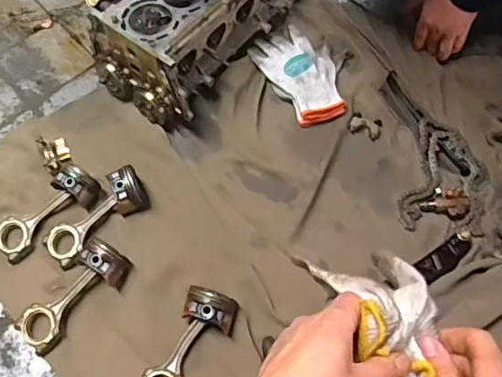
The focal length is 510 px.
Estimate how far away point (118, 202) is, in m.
0.780
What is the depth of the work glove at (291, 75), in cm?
93.6
